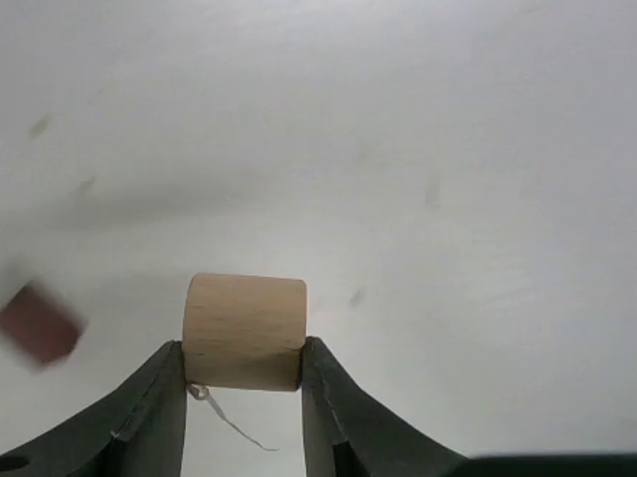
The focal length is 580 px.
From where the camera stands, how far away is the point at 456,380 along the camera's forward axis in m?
0.268

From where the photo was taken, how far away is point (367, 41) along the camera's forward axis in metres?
0.223

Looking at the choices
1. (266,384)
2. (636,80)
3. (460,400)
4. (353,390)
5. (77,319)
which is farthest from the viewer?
(460,400)

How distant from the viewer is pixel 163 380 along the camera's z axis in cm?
11.0

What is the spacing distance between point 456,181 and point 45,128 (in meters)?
0.163

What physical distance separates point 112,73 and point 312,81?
0.244 feet

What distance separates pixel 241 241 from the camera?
0.233 metres

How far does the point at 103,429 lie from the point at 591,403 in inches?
10.46

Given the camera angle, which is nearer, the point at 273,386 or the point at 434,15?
the point at 273,386

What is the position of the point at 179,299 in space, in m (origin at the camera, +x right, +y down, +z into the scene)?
(-0.058, 0.025, 0.234)

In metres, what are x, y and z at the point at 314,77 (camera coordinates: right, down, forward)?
(-0.002, -0.061, 0.222)

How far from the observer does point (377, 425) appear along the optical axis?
0.087 metres

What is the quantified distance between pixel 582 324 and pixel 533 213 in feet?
0.201

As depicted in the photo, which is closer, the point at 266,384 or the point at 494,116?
the point at 266,384

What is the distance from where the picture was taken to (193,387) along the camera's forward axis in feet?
0.490

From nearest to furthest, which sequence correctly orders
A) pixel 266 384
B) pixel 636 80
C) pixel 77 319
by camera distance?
pixel 266 384 → pixel 77 319 → pixel 636 80

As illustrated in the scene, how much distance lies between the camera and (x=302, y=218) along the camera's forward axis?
235 millimetres

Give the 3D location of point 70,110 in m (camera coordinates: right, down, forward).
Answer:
(-0.092, -0.047, 0.208)

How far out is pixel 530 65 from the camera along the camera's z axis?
237 mm

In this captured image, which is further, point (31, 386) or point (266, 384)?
point (31, 386)

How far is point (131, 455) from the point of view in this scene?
8.4 cm

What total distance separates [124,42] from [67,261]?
8.7 cm

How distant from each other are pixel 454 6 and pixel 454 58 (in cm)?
1.9
